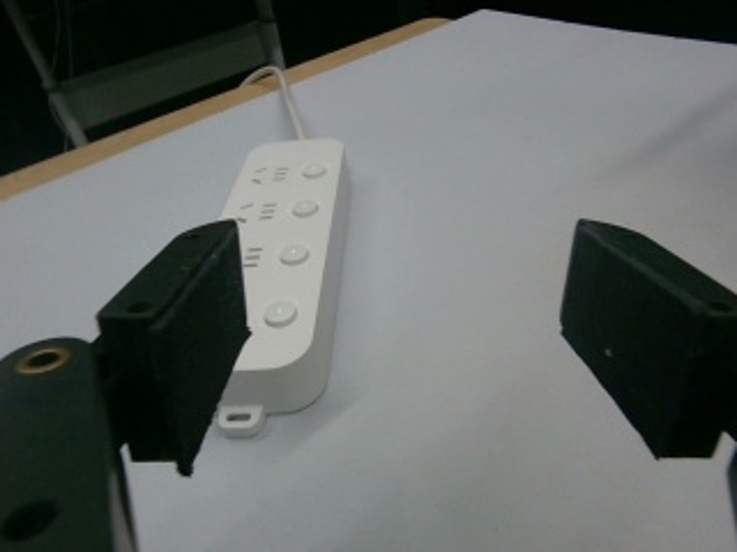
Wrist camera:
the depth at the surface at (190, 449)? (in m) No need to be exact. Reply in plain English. Maybe 0.08 m.
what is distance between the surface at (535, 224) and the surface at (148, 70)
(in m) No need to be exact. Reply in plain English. Approximately 1.80 m.
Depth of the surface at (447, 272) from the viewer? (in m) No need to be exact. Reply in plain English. It's roughly 0.28 m from the lens.
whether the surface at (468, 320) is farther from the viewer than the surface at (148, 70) no
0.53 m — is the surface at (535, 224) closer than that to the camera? yes
